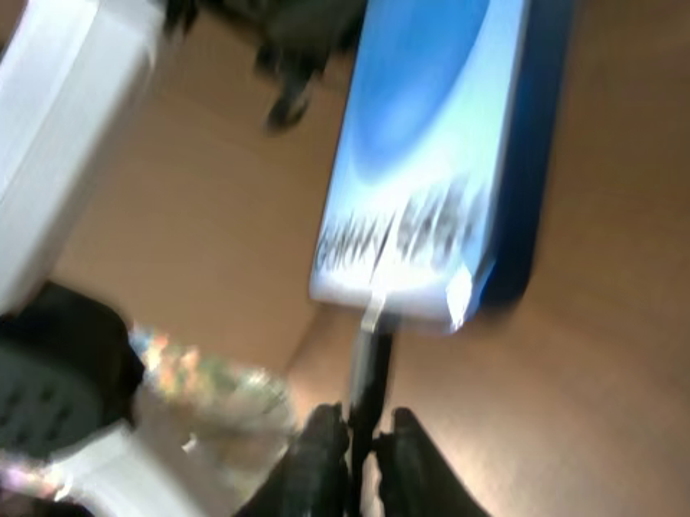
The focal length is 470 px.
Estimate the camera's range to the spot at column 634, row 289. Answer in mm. 353 millimeters
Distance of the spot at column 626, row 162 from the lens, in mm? 411 millimeters
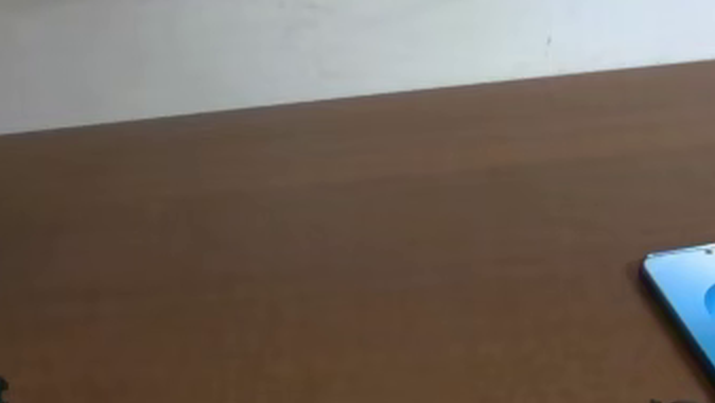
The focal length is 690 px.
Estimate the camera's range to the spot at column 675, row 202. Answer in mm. 427 millimeters
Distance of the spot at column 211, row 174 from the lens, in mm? 531 millimeters
